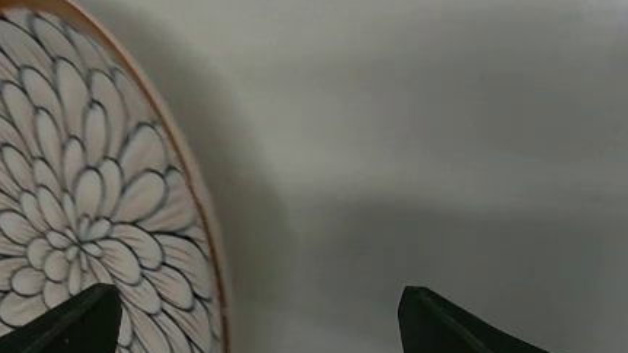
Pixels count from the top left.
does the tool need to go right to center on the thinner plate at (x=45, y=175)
nope
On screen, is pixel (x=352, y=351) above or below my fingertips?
Below.
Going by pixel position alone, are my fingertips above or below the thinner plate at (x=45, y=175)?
Below.
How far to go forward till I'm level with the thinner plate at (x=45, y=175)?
About 3.6 in.
